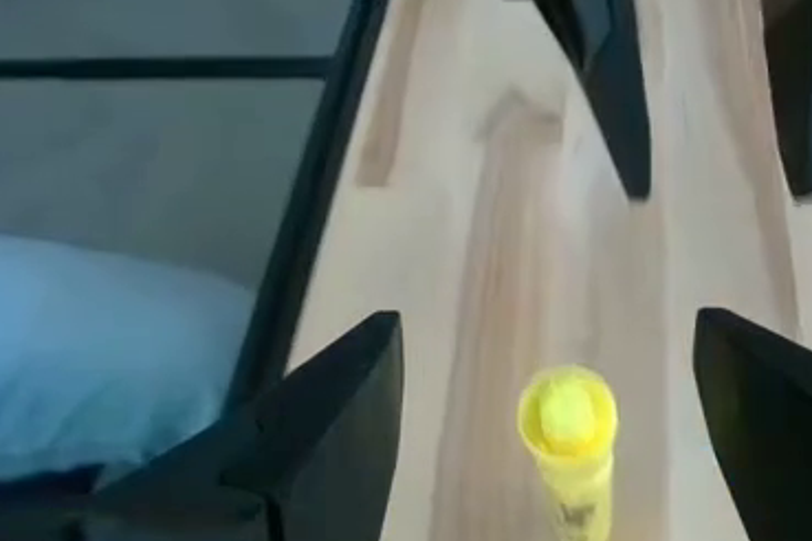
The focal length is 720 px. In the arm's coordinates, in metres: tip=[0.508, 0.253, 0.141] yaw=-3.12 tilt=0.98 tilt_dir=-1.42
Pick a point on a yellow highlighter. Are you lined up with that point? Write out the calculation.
Yellow highlighter: pixel (571, 462)
Where the gripper would land, going straight down: (578, 403)
Offset right in the image ~ -0.003 m
Offset up in the image ~ -0.008 m
Image right, in the arm's axes = (cos(yaw), sin(yaw)) = (cos(-3.12), sin(-3.12)) = (-1.000, -0.022)
Image up, in the arm's axes = (-sin(yaw), cos(yaw)) = (0.022, -1.000)
Move = offset right * image right + offset up * image up = -0.003 * (-1.000, -0.022) + (-0.008) * (0.022, -1.000) = (0.003, 0.008) m
New position = tip + move = (0.508, 0.253) + (0.003, 0.008) = (0.511, 0.261) m
Length of the move = sqrt(0.003**2 + 0.008**2) = 0.009 m
Lined up (within 0.02 m)? 0.009 < 0.02, so yes
